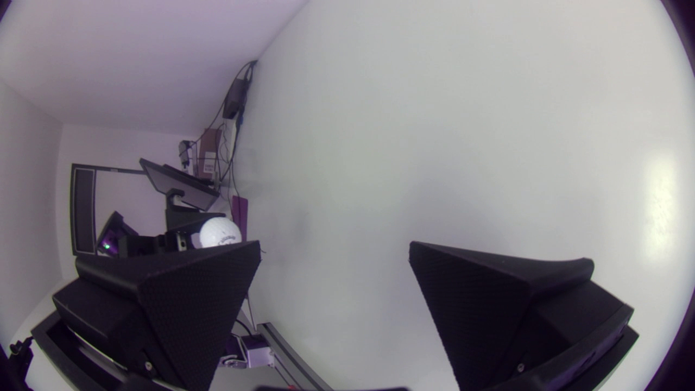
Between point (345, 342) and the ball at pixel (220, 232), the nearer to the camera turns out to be the ball at pixel (220, 232).
